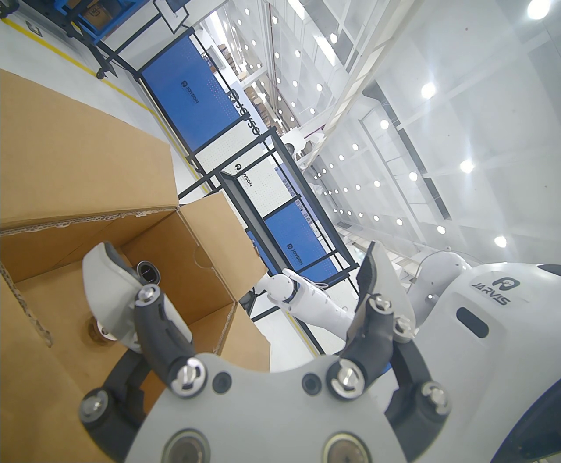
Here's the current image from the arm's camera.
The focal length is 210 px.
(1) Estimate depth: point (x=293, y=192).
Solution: Point (x=293, y=192) sits 3.07 m from the camera.
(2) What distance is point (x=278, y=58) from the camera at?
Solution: The z-distance from the camera to point (x=278, y=58) is 5.68 m.
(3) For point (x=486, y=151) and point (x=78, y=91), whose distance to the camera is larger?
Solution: Depth comparison of point (x=486, y=151) and point (x=78, y=91): the farther is point (x=486, y=151).
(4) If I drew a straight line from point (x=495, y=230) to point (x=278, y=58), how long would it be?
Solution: Point (x=495, y=230) and point (x=278, y=58) are 6.88 m apart.
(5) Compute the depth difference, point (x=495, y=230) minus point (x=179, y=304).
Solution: Point (x=495, y=230) is more remote from the camera than point (x=179, y=304) by 3.80 m.
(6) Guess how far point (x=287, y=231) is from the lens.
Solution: In this image, the depth of point (x=287, y=231) is roughly 3.16 m.
